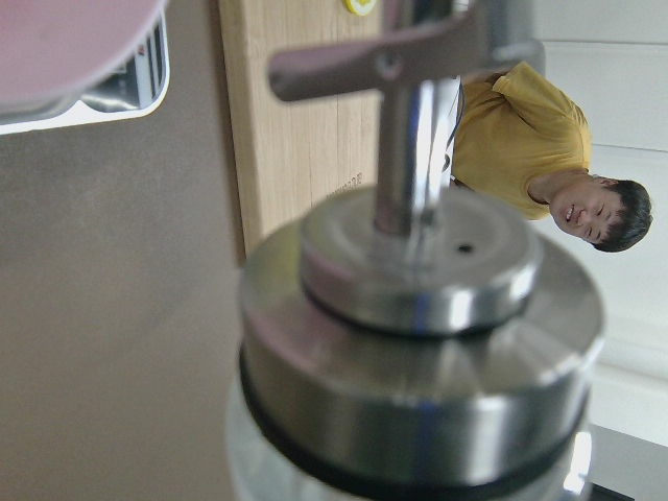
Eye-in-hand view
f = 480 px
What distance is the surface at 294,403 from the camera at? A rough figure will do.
12 cm, roughly.
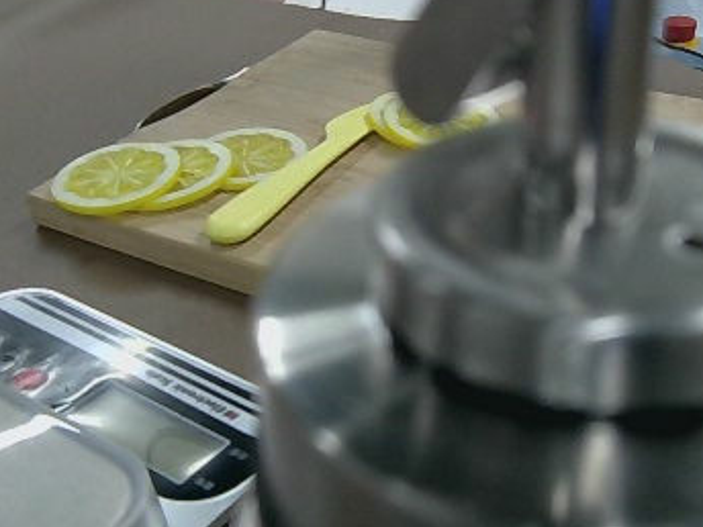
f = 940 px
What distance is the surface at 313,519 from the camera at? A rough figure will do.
15 cm, roughly.
